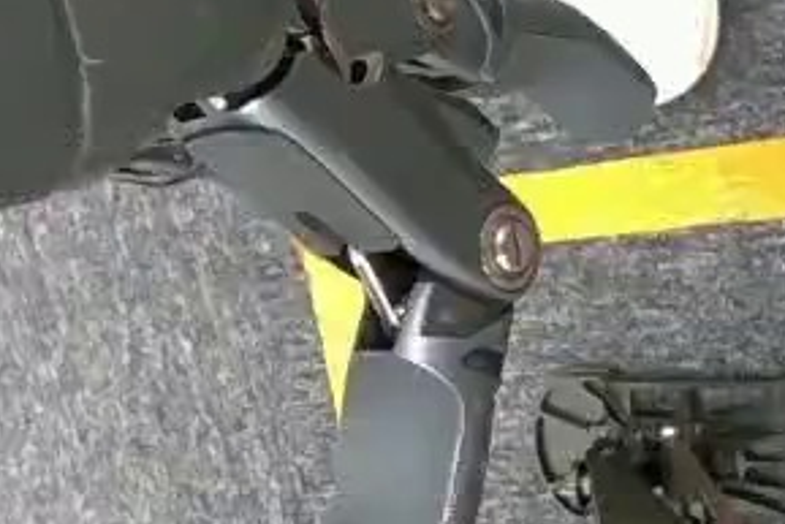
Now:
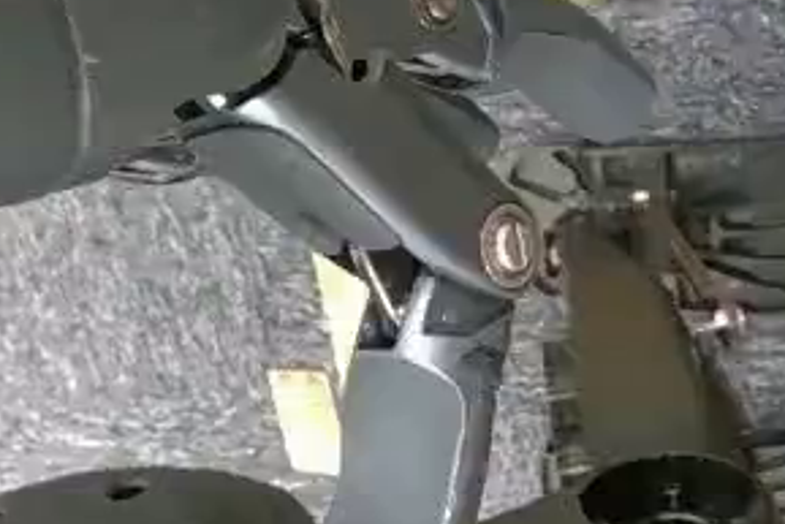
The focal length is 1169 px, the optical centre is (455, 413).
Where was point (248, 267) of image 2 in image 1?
[284, 476]
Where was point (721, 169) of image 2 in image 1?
[744, 403]
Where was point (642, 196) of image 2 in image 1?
[669, 432]
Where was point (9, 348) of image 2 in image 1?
out of view
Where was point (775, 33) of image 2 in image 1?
out of view
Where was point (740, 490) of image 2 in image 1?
out of view
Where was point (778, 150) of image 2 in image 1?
out of view
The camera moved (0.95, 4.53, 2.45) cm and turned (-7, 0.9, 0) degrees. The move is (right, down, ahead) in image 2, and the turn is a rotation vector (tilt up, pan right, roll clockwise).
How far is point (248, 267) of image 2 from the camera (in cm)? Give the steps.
In image 1: (284, 476)
Lens distortion: small
Without the rotation = (284, 476) rotated by (7, -0.9, 0) degrees = (265, 333)
Shift in y = 333 - 267 = 66 px
Pixels from centre = 333 - 413 = -80 px
Depth = (focal length * move down - pixels from centre * move ahead) / shift = (1169 * 4.53 - (-80) * 2.45) / 66 = (5295.57 - (-196)) / 66 = 5491.57 / 66 = 83.2 cm
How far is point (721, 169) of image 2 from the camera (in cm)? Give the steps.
In image 1: (744, 403)
Lens distortion: small
Without the rotation = (744, 403) rotated by (7, -0.9, 0) degrees = (727, 260)
Shift in y = 260 - 169 = 91 px
Pixels from centre = 260 - 413 = -153 px
Depth = (focal length * move down - pixels from centre * move ahead) / shift = (1169 * 4.53 - (-153) * 2.45) / 91 = (5295.57 - (-374.85)) / 91 = 5670.42 / 91 = 62.3 cm
